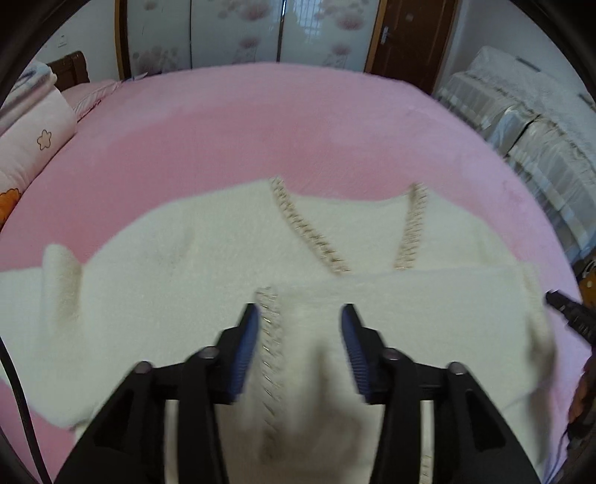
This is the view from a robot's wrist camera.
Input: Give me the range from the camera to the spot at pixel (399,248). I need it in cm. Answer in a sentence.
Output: The camera is 21.7cm from the spot at pixel (399,248).
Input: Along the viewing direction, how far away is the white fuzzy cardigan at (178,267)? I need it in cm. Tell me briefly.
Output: Estimated at 18.5cm.
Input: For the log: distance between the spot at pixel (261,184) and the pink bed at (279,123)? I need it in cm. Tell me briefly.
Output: Estimated: 20.5cm.
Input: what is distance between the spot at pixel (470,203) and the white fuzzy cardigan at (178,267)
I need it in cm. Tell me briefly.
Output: Just about 42.7cm.
